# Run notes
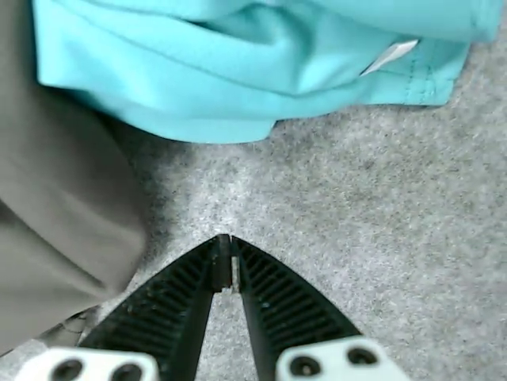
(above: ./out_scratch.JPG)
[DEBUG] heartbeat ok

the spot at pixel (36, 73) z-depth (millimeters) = 80
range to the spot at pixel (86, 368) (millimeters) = 71
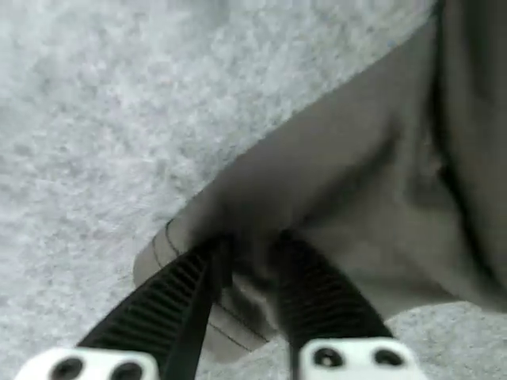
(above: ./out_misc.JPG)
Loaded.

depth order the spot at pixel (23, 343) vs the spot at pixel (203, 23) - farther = spot at pixel (23, 343)
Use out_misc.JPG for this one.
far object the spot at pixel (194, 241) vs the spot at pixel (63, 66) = spot at pixel (194, 241)
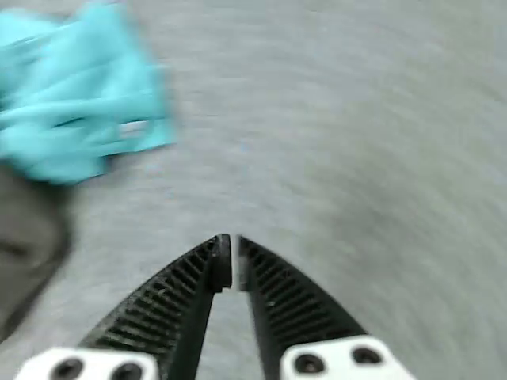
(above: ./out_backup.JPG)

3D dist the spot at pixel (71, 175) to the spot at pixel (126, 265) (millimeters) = 91
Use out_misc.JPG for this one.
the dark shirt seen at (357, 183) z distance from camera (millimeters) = 103
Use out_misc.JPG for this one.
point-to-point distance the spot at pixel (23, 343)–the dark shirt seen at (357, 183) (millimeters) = 135
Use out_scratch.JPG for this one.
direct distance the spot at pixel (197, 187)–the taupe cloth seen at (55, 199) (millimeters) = 53
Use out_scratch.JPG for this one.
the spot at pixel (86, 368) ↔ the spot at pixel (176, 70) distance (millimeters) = 65
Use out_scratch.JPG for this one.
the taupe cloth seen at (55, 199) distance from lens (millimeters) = 115
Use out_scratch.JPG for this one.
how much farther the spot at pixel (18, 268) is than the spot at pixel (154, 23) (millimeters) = 60
